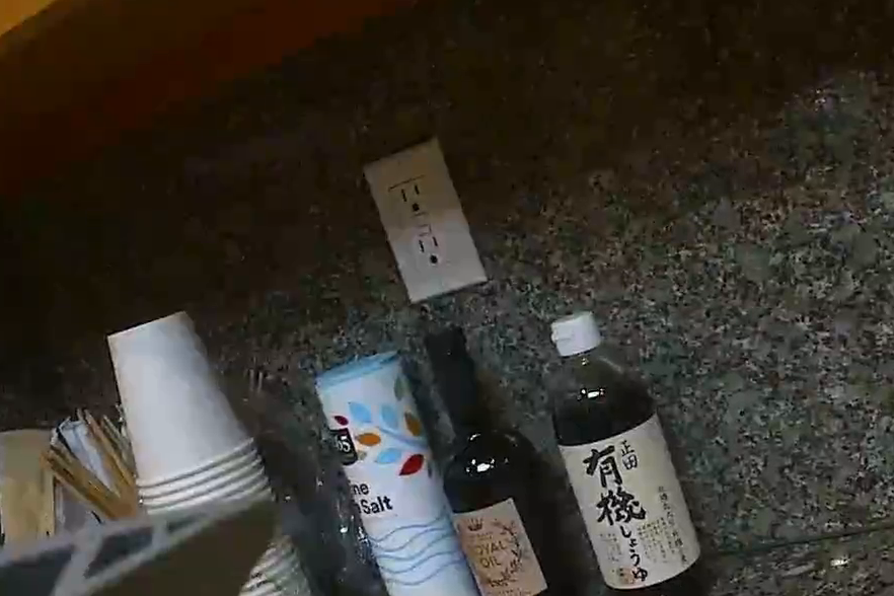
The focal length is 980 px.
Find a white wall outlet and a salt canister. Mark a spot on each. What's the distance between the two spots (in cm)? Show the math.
White wall outlet: at (414, 191), depth ≈ 73.5 cm
Salt canister: at (369, 400), depth ≈ 70.2 cm
Difference across the image ≈ 15.5 cm
Depth difference = 73.5 - 70.2 = 3.3 cm
Straight-line distance = sqrt(difference across the image^2 + depth difference^2) = sqrt(15.5^2 + 3.3^2) = 15.8 cm
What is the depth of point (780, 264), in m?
0.65
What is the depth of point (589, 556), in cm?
69.8
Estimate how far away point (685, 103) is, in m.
0.65
